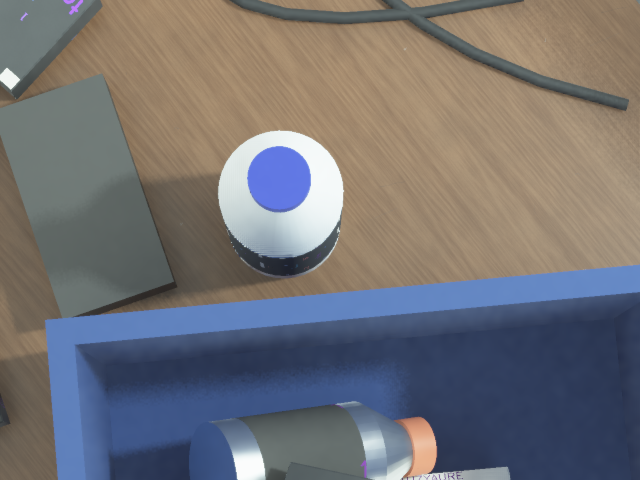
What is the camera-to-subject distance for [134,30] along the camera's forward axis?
4.243 feet

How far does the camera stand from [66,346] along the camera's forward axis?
110.4 centimetres

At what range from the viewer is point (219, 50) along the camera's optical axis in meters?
1.292

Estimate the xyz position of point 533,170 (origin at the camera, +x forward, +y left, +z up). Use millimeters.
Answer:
(1285, -116, 38)

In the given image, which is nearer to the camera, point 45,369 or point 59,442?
point 59,442

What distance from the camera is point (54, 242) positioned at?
4.092 ft

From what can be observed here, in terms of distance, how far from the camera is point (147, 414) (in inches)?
49.87

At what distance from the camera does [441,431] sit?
4.154ft

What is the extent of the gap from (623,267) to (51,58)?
0.355 m

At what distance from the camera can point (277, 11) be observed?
128.8 cm

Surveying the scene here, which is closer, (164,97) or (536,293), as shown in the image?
(536,293)

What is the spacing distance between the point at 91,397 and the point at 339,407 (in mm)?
127

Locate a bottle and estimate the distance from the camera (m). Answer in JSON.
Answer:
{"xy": [313, 444], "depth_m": 1.172}

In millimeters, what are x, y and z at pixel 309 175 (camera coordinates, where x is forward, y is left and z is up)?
(1108, 5, 30)

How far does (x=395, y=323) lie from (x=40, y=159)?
0.223 m

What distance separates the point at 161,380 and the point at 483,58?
9.71 inches

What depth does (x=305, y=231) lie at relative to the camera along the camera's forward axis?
1145 mm

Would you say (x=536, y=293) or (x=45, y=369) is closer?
(x=536, y=293)
